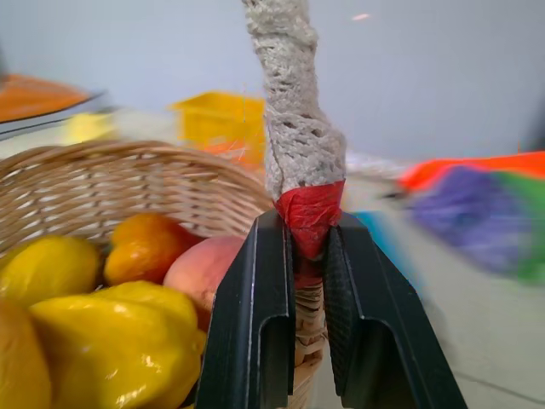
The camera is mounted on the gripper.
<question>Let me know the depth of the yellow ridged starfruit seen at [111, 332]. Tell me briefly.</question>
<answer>13.8cm from the camera.</answer>
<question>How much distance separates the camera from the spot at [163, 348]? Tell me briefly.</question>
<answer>Estimated at 13.7cm.</answer>
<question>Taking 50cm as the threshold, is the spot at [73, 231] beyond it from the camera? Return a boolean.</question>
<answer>False</answer>
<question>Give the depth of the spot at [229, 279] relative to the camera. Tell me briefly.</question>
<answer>Estimated at 6.7cm.</answer>
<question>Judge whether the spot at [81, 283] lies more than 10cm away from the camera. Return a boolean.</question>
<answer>True</answer>
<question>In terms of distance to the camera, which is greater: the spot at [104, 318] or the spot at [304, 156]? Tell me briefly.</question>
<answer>The spot at [104, 318], I'd say.</answer>
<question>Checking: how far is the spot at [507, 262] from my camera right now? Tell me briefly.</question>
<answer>Looks like 31.1cm.</answer>
